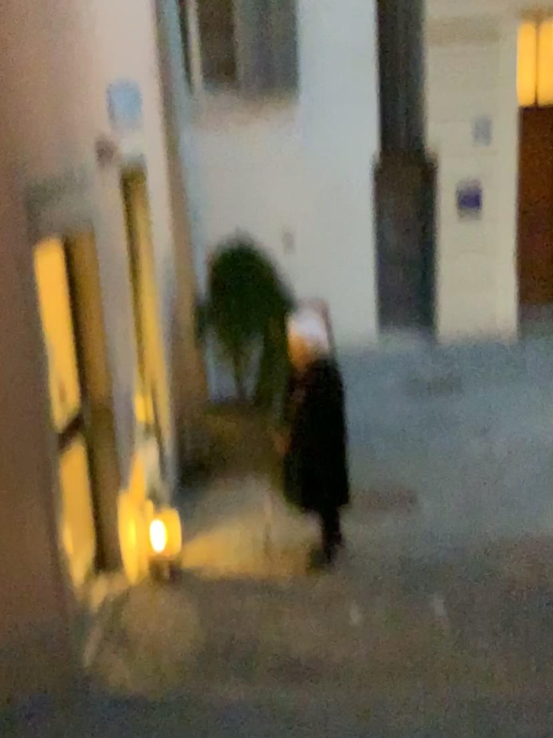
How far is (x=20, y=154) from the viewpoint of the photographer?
477 cm

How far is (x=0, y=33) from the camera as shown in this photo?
455 cm

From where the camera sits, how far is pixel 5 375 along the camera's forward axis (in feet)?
14.6

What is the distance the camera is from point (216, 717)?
11.0 ft

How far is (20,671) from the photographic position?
14.4 ft

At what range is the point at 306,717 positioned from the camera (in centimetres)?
331

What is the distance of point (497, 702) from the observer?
3.35 meters
